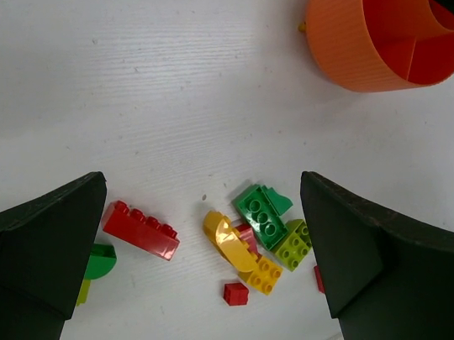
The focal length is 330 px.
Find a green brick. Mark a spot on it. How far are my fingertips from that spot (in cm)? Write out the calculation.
Where the fingertips would meet: pixel (200, 179), depth ≈ 14.9 cm
Green brick: pixel (255, 206), depth ≈ 33.3 cm
Ahead = object depth − fingertip depth = 33.3 − 14.9 = 18.4 cm
Right of the fingertips ≈ 4.8 cm
Down from the fingertips ≈ 4.7 cm
Straight-line distance = √(ahead² + right² + down²) = √(18.4² + 4.8² + 4.7²) = 19.6 cm
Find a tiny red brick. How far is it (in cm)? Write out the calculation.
Pixel: (236, 293)
Opposite edges: (224, 294), (248, 294)
Apparent span = 248 − 224 = 24 px
True span ≈ 2.4 cm
Distance = focal length × true span ÷ apparent span = 330 × 2.4 ÷ 24 = 33.0 cm
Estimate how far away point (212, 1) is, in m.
0.315
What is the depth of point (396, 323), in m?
0.075
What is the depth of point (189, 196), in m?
0.315
